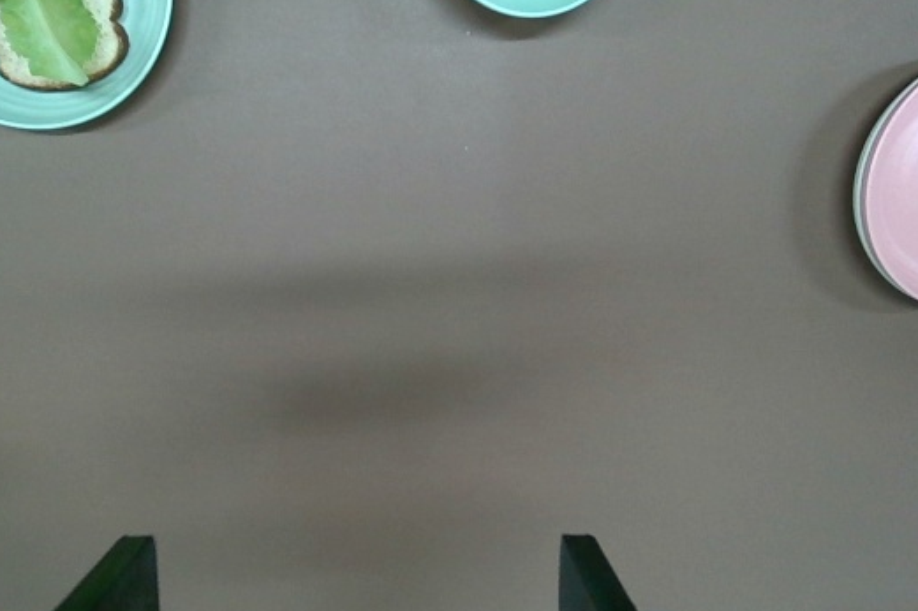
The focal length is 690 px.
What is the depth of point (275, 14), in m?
0.488
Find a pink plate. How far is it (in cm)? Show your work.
Pixel: (910, 184)
Endpoints: (909, 90), (909, 294)
Size in pixels = 294 - 90 = 204 px
Real size ≈ 15.6 cm
Depth = focal length * real size / size in pixels = 690 * 15.6 / 204 = 52.8 cm
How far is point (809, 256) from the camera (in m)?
0.541
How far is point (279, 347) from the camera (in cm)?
54.0
